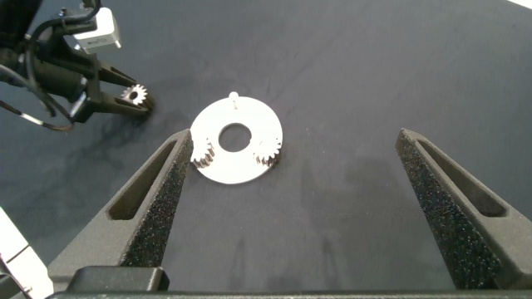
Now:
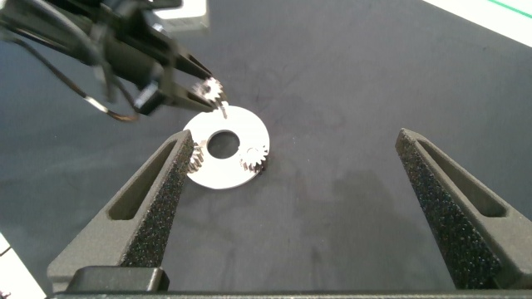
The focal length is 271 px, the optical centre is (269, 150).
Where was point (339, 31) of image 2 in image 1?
[353, 15]
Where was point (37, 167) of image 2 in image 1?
[51, 165]
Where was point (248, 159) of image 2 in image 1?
[260, 152]
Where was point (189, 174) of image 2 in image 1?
[200, 169]
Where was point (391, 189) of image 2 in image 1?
hidden
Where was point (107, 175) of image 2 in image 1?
[119, 172]
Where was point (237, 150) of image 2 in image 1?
[249, 143]
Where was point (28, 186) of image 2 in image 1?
[43, 184]
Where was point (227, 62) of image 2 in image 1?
[236, 52]
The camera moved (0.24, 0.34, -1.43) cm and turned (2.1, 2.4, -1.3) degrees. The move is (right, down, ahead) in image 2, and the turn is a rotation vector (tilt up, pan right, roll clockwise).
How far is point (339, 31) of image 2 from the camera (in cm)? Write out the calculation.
Same point in image 1: (353, 15)
Lens distortion: small
Without the rotation = (353, 15) rotated by (-2.1, -2.4, 1.3) degrees = (342, 30)
Parallax in x = 342 − 339 = 3 px, too small to triangulate
Depth ≈ 52.2 cm
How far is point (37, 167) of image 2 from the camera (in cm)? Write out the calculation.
Same point in image 1: (51, 165)
Lens distortion: small
Without the rotation = (51, 165) rotated by (-2.1, -2.4, 1.3) degrees = (31, 170)
Parallax in x = 31 − 37 = -6 px, too small to triangulate
Depth ≈ 40.2 cm
